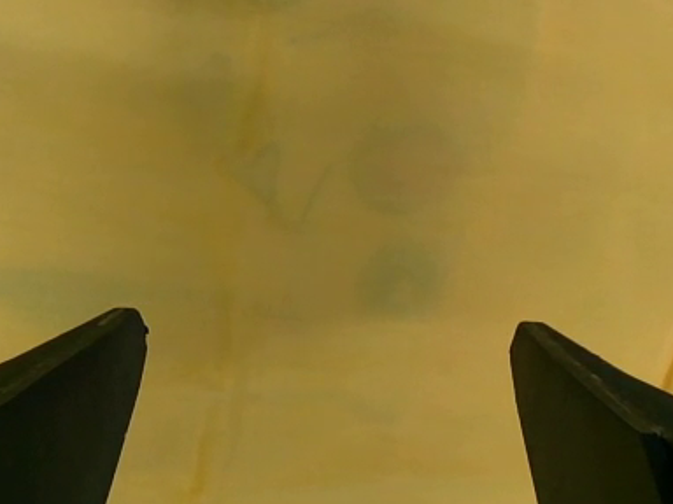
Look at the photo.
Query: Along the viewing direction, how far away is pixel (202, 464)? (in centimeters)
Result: 25.5 centimeters from the camera.
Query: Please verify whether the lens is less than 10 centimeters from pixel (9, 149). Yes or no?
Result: no
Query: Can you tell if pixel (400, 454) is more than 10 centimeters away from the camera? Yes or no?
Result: yes
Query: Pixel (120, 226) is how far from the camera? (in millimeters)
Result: It's about 208 millimeters away.
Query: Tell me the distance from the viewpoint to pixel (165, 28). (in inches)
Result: About 7.4 inches.
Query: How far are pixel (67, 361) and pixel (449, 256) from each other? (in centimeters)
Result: It's about 15.6 centimeters.
